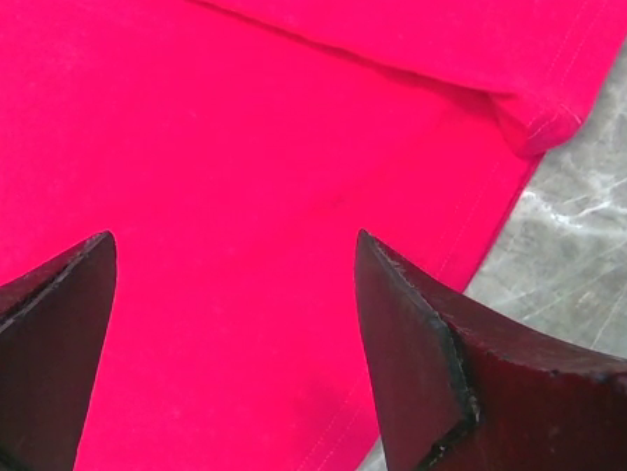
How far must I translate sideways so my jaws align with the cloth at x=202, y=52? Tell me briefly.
Just about 2.1 centimeters left.

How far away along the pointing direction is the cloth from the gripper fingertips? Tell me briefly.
14.2 centimeters more.

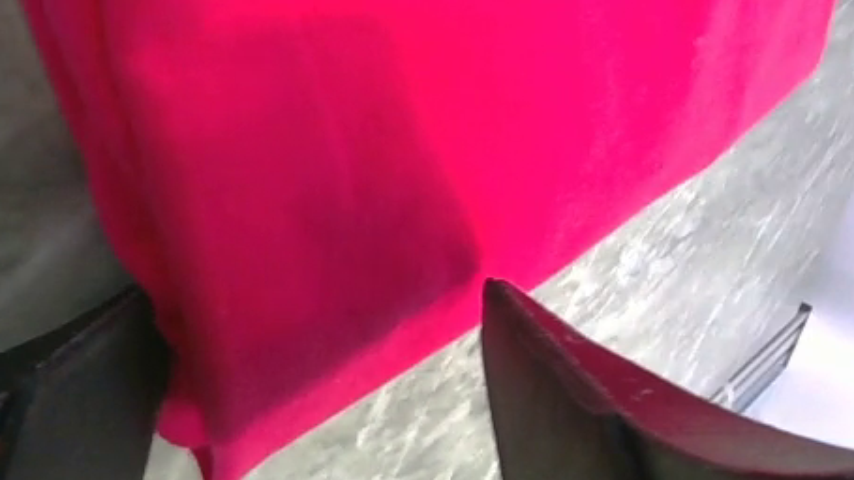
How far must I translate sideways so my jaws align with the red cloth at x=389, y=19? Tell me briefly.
Just about 1.3 centimeters right.

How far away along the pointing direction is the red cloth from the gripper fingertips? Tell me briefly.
3.5 centimeters more.

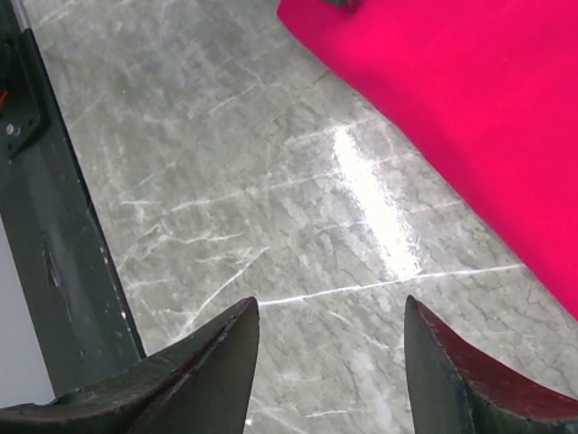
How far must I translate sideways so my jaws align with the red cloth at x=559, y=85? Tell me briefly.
Just about 11.0 centimeters right.

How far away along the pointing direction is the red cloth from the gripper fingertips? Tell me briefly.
13.6 centimeters more.

